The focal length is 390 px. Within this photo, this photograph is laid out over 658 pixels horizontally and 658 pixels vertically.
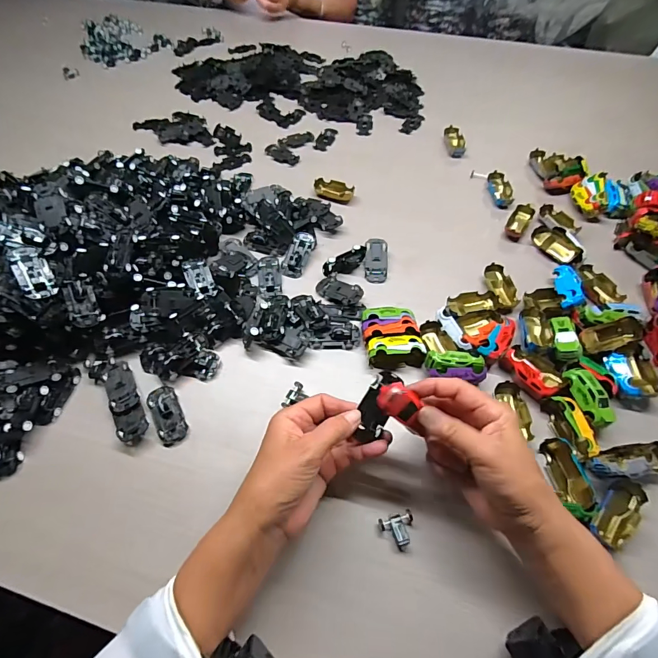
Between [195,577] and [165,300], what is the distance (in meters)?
0.286

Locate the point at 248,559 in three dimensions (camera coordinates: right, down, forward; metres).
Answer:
(-0.059, 0.169, 0.283)

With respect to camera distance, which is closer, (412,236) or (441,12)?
(412,236)

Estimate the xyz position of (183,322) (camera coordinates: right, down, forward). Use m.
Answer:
(-0.169, -0.008, 0.450)

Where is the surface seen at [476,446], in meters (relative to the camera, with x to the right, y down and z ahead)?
(0.112, 0.089, 0.293)

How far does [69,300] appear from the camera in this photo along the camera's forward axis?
0.425 m

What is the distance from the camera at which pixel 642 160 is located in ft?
2.066

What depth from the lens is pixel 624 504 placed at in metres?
0.363

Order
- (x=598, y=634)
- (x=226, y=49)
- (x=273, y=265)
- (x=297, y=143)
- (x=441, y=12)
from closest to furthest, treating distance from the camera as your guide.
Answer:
(x=598, y=634) → (x=273, y=265) → (x=297, y=143) → (x=226, y=49) → (x=441, y=12)

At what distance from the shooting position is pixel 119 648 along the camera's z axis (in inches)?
10.73

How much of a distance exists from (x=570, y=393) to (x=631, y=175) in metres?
0.408

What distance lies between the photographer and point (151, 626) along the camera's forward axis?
269 millimetres

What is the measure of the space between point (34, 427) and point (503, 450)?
461 mm

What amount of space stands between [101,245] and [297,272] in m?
0.236

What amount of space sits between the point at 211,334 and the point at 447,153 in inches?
20.23

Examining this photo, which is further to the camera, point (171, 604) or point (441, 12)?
point (441, 12)

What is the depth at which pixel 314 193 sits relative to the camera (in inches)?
24.20

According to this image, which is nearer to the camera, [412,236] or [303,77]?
[412,236]

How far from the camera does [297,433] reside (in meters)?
0.318

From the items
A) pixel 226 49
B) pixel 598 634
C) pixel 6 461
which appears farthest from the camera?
pixel 226 49

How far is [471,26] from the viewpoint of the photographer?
72.16 inches

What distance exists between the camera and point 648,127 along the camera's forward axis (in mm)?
715

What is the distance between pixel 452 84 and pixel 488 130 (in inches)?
7.18
